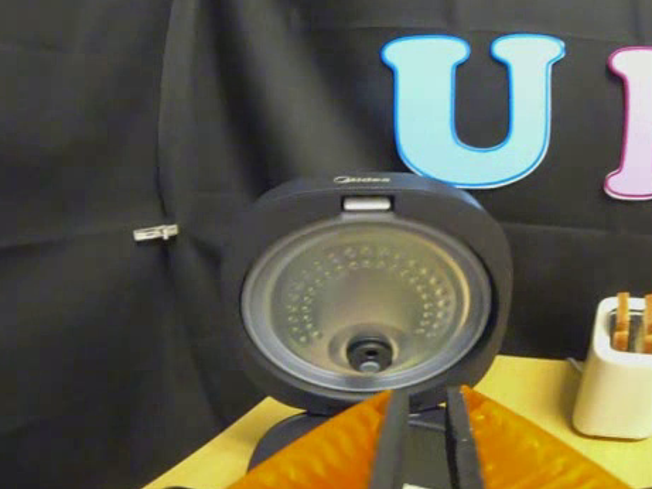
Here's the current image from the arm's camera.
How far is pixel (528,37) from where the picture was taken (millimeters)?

639

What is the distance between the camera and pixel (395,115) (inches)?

30.6

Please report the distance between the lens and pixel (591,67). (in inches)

23.7

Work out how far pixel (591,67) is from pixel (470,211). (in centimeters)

56.1

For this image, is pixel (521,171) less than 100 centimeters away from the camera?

Yep

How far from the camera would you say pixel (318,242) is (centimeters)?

31.8

